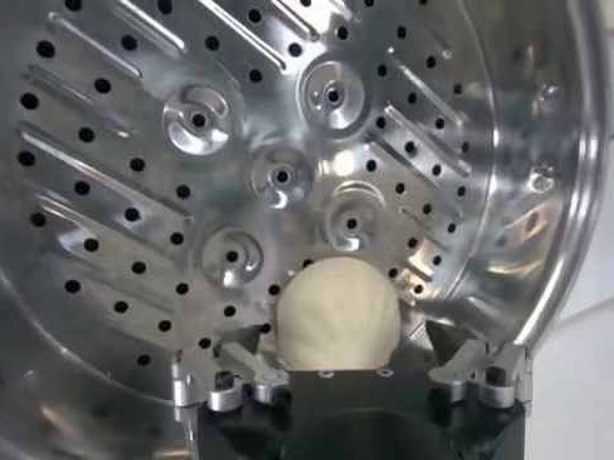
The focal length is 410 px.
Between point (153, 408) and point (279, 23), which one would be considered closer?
point (279, 23)

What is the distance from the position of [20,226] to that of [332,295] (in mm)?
157

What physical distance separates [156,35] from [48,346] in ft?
0.51

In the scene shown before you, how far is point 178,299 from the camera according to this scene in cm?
22.5

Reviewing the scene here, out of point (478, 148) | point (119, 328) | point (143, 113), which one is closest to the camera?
point (143, 113)

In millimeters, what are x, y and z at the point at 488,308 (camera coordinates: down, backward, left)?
(51, -261, -118)

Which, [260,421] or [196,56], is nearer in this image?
[260,421]

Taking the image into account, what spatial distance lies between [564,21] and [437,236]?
13.0cm

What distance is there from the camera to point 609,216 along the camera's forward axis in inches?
20.28

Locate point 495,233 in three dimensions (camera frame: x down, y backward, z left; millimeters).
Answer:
(2, -256, -120)

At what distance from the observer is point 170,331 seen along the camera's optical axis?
0.23 metres

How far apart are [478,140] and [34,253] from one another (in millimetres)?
249

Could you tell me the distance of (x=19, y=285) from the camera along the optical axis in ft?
0.64

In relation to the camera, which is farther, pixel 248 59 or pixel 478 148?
pixel 478 148

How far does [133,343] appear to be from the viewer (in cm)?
22.2

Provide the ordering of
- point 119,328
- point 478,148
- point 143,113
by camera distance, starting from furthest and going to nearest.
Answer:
point 478,148 → point 119,328 → point 143,113

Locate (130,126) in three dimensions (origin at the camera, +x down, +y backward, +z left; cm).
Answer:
(-4.8, -19.8, 8.3)

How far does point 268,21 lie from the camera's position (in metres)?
0.20

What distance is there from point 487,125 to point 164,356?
23.4 cm

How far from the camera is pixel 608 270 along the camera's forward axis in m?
0.54

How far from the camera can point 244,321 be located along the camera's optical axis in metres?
0.25

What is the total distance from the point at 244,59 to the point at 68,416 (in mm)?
183

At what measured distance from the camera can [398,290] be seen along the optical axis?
10.51 inches
